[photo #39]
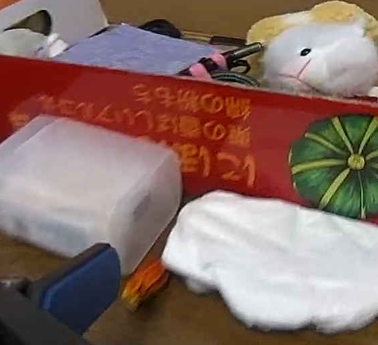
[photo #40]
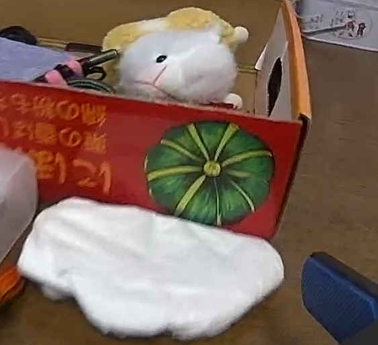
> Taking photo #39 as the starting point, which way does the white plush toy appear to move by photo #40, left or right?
left
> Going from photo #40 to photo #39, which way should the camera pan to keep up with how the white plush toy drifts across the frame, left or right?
right
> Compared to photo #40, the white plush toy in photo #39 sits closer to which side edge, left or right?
right
